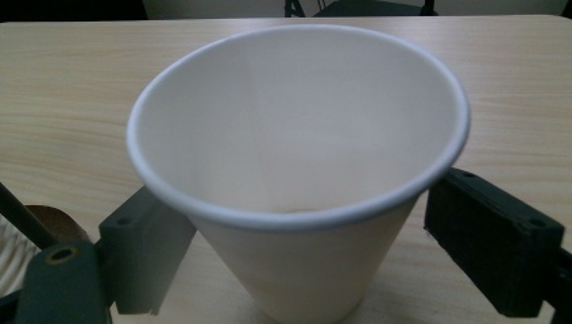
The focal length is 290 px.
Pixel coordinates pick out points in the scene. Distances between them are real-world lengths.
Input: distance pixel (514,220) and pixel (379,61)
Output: approx 0.054 m
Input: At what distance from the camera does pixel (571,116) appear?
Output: 0.184 m from the camera.
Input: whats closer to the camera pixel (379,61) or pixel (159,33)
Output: Pixel (379,61) is closest.
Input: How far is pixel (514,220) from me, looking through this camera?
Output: 0.062 m.
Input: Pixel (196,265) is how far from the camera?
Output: It's about 0.136 m away.
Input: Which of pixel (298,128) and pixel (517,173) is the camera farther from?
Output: Pixel (517,173) is deeper.
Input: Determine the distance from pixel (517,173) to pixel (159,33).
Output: Roughly 0.390 m.
